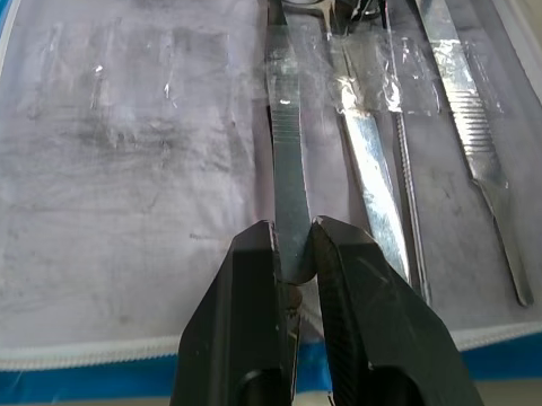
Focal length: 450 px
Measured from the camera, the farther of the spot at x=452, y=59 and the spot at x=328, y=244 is the spot at x=452, y=59.
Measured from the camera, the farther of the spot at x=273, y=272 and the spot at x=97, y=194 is the spot at x=97, y=194.
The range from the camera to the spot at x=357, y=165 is 0.12 meters.
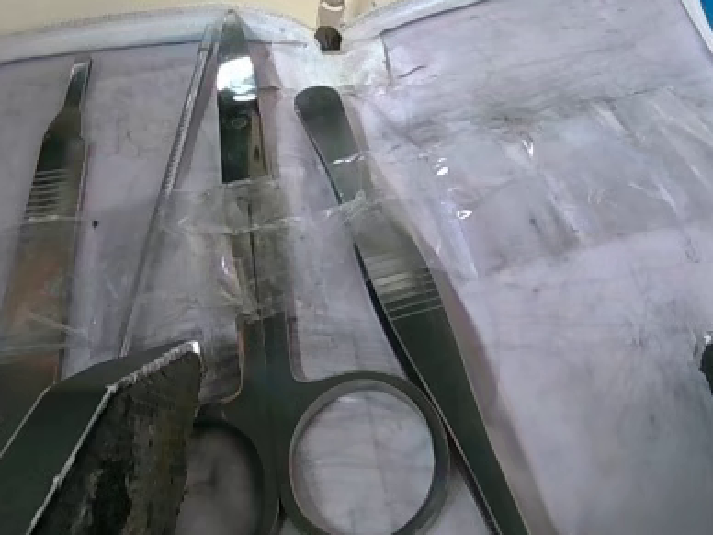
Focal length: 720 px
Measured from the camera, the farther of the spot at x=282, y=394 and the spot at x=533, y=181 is the spot at x=533, y=181.
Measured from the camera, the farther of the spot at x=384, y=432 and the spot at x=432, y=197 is the spot at x=432, y=197.
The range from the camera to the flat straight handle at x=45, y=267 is 0.12 meters.
